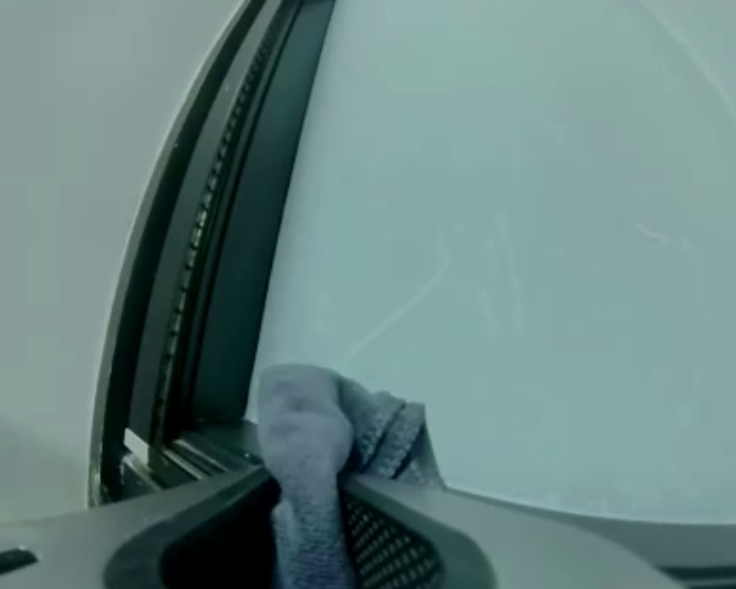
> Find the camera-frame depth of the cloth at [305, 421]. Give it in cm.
Estimated at 9.4 centimetres.
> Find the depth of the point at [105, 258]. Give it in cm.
Estimated at 17.2 centimetres.
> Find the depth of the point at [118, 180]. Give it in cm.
Estimated at 18.0 centimetres.
